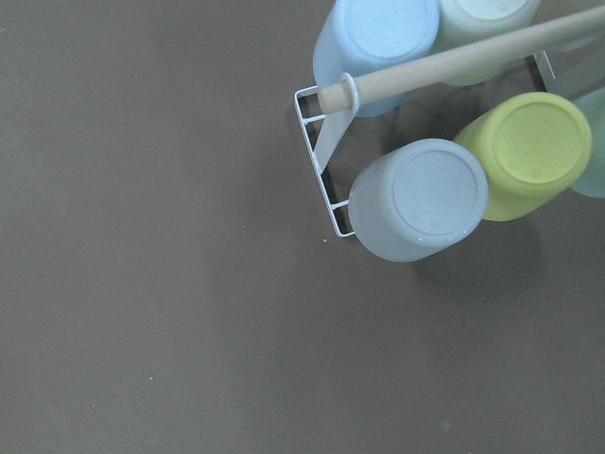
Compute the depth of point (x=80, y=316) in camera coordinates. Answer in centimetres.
Looks like 36.7 centimetres.

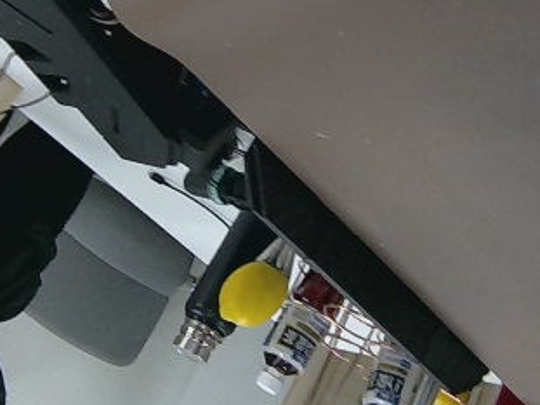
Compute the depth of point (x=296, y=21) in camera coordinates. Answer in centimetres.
Looks like 52.1 centimetres.

